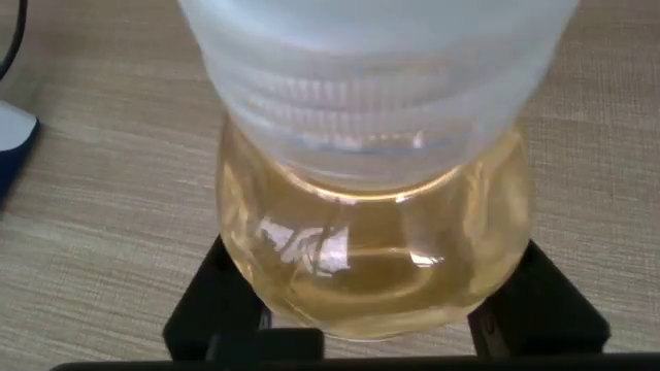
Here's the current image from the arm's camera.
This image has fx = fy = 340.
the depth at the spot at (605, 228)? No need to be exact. 19 cm
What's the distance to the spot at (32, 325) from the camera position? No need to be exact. 20 cm
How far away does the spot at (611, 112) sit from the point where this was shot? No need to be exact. 21 cm
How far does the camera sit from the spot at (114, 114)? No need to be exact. 25 cm
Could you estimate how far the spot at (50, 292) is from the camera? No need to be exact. 21 cm
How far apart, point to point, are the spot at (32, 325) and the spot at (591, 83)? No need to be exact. 38 cm
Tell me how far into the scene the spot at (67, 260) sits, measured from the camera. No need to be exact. 21 cm
